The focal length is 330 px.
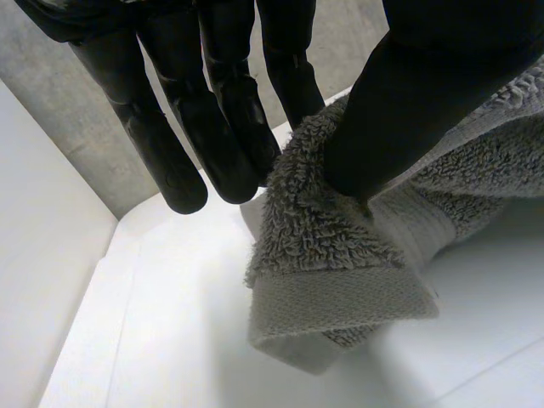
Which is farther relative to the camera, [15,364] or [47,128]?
[47,128]

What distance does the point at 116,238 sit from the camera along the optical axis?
1.734 ft

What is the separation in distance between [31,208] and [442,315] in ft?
1.485

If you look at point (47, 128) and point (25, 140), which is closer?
point (25, 140)

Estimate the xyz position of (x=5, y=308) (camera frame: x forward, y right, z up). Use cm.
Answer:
(29.9, -24.2, -9.2)

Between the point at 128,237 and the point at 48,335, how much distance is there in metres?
0.194

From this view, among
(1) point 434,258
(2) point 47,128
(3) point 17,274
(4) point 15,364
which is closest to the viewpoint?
(1) point 434,258

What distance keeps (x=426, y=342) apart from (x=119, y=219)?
1.947 ft

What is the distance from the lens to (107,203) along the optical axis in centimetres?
61.5

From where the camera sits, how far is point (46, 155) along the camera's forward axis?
0.502m

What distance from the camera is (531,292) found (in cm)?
16.8

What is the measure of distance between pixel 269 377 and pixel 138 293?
201 millimetres

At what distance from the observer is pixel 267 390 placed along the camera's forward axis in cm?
19.0

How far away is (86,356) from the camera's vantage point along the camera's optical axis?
0.965ft

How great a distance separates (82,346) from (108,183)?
14.25 inches

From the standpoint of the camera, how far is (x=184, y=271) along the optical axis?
0.337 metres

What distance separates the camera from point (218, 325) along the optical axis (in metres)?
0.251

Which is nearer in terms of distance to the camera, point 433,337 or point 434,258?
point 433,337

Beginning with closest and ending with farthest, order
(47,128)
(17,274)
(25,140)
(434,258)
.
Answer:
(434,258) < (17,274) < (25,140) < (47,128)

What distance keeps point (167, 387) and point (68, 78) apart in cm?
51.4

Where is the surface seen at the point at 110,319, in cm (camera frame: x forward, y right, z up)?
(32.7, -16.1, -11.1)

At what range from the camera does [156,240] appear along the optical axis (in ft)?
1.442

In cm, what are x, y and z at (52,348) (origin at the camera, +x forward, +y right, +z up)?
(31.9, -21.3, -13.7)
